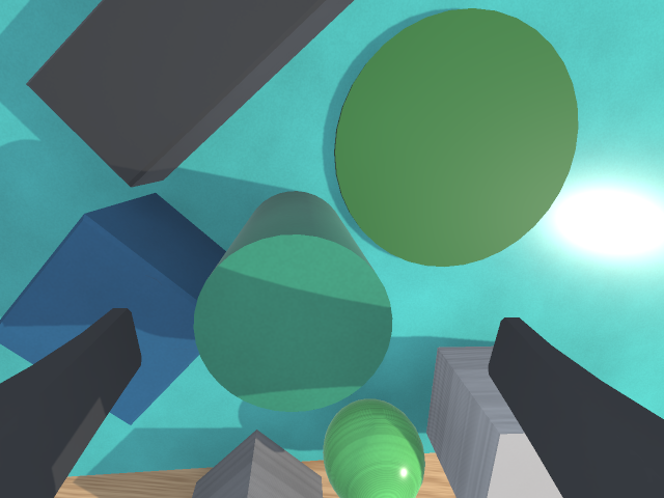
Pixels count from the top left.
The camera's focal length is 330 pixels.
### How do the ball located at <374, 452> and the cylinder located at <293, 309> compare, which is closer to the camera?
the cylinder

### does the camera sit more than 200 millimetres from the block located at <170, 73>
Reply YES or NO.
NO

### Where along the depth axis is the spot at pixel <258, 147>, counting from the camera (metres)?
about 0.128 metres

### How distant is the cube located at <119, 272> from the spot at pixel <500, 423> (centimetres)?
about 13.1 centimetres

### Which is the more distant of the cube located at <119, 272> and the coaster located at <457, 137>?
the coaster

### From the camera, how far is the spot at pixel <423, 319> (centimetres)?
about 15.7 centimetres

